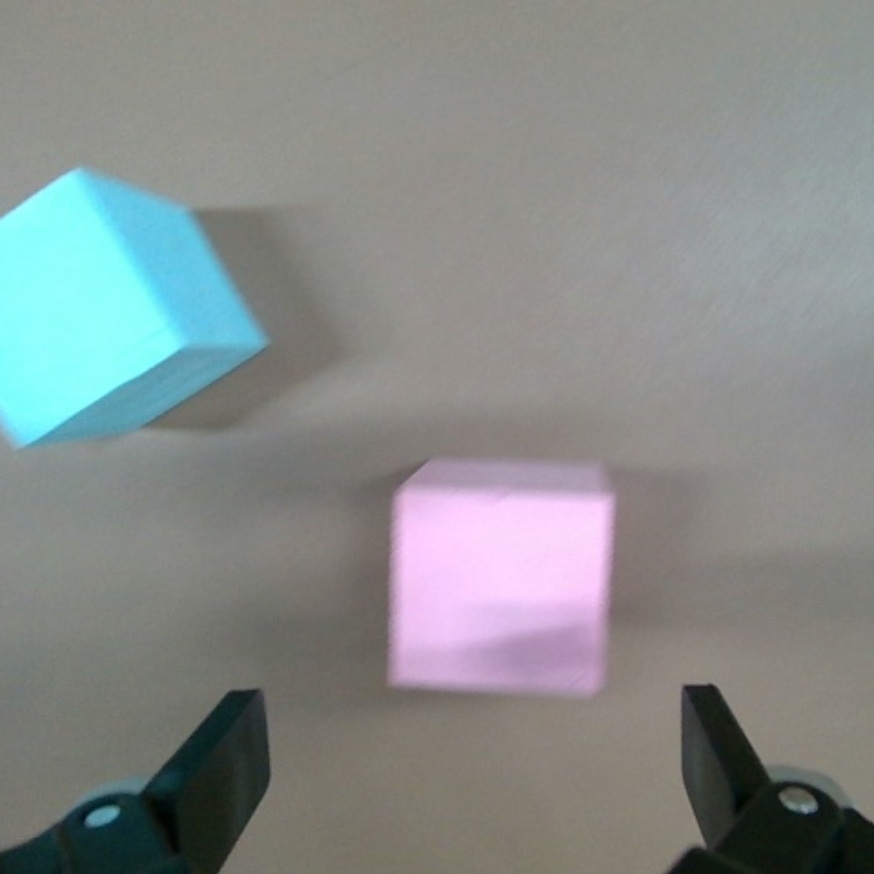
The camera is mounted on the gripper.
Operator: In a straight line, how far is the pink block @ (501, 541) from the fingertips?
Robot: The distance separating the pink block @ (501, 541) from the fingertips is 5.0cm.
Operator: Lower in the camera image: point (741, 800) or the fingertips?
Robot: In the camera image, point (741, 800) appears lower than the fingertips.
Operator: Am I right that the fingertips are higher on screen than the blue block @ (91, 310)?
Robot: No.
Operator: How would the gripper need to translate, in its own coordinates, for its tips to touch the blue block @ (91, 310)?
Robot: My fingers reach the blue block @ (91, 310) once I move 11.2cm to the left, 9.2cm up and 4.9cm forward.
